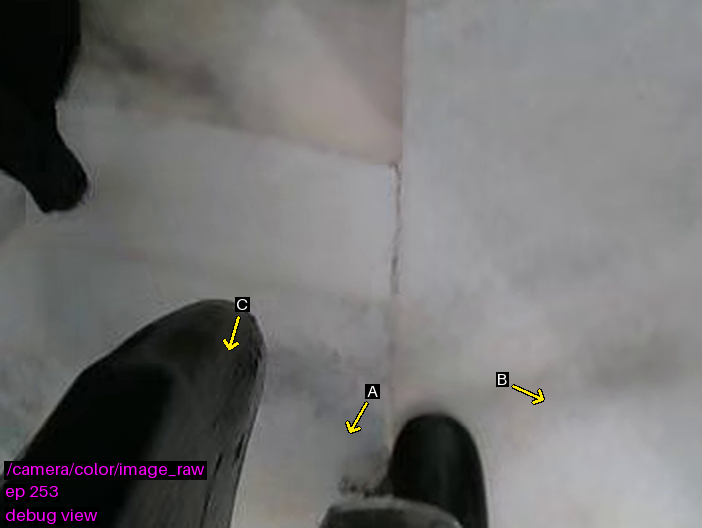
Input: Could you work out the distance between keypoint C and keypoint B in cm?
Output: 56.1 centimetres
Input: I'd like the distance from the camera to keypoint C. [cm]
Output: 9.2 centimetres
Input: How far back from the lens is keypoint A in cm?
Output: 62.9 centimetres
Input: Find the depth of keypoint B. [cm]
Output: 61.9 centimetres
